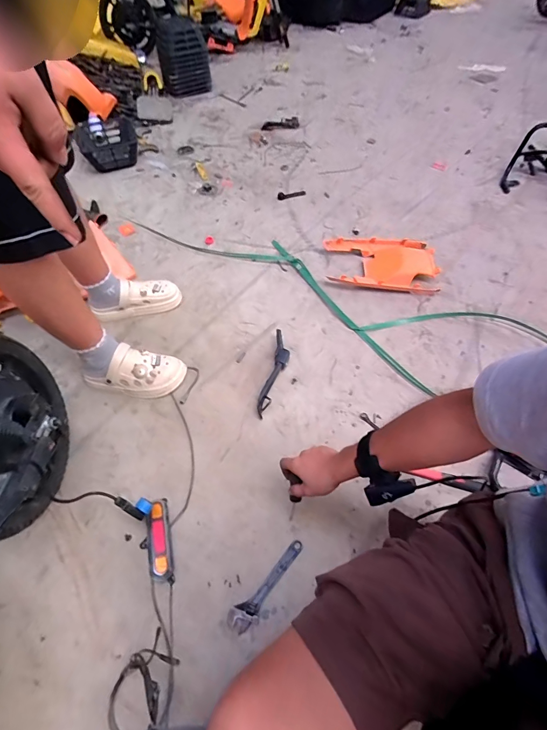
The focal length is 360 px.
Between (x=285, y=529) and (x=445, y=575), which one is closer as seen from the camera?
(x=445, y=575)

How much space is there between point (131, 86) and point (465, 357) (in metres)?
2.329

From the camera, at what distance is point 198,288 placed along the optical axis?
3.781 ft

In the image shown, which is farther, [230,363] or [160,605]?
[230,363]

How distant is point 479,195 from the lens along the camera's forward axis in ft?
4.929

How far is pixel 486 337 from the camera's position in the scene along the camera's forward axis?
3.396 ft

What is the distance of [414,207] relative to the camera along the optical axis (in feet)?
4.822

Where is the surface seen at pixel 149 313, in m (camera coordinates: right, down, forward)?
(-0.383, -0.158, 1.100)

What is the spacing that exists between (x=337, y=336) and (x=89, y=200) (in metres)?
1.171

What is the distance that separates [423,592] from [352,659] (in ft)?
0.309

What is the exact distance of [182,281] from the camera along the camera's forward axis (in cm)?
118.1

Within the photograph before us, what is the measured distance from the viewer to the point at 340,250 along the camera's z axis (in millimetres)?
1238

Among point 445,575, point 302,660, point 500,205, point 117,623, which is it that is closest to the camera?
point 302,660

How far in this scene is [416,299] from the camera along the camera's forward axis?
110.5 centimetres

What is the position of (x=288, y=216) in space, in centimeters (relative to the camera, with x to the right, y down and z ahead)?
(5.6, -57.7, 140.1)

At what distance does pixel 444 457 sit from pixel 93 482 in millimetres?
734

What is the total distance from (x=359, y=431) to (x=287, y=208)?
3.194ft

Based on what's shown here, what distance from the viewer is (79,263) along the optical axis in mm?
930

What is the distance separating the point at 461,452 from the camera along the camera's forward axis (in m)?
0.405

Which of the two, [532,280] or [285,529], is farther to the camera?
[532,280]

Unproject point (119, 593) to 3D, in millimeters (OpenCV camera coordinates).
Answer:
(-293, 435, 665)

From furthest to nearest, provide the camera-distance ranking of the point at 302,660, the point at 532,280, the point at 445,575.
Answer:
the point at 532,280
the point at 445,575
the point at 302,660

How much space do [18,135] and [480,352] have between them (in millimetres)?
1075
